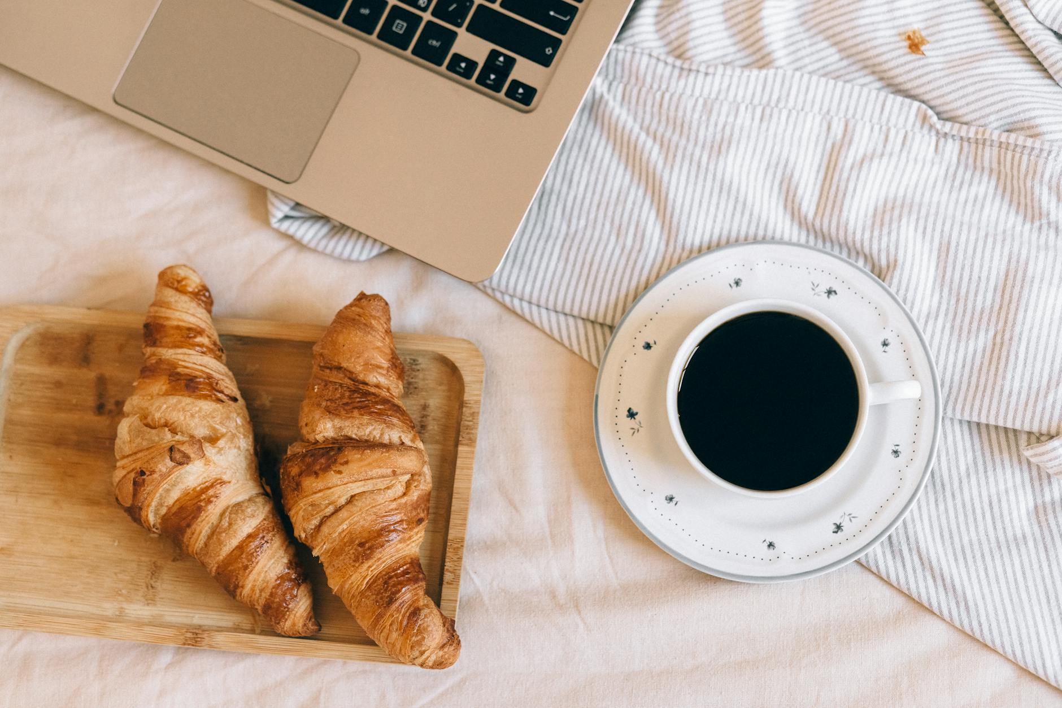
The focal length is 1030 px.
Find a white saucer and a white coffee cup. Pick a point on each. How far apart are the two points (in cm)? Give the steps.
White saucer: pixel (721, 509), depth ~ 49.2 cm
White coffee cup: pixel (831, 329), depth ~ 45.2 cm
Gap in the image plane ~ 9.5 cm
Depth gap = 49.2 - 45.2 = 4.0 cm
Straight-line distance = sqrt(gap in the image plane**2 + depth gap**2) = sqrt(9.5**2 + 4.0**2) = 10.3 cm
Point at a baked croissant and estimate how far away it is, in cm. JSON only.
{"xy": [366, 487], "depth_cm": 46.7}
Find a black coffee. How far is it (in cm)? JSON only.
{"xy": [768, 401], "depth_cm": 45.6}
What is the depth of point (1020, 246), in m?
0.510
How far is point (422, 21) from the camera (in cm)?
50.2
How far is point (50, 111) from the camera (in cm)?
56.1
